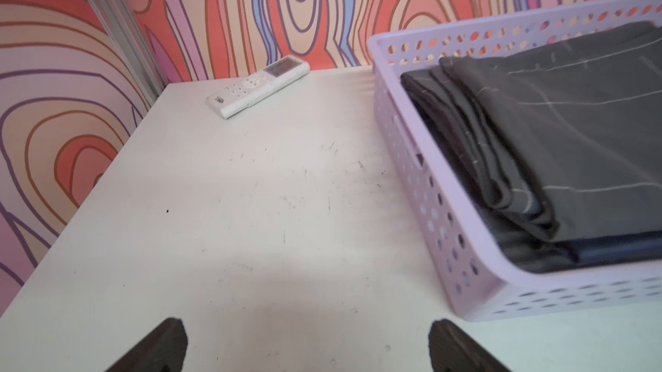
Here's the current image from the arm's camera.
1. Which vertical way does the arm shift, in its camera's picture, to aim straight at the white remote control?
Shift up, then it points at the white remote control.
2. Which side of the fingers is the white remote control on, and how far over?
Roughly 6.5 centimeters left for the white remote control.
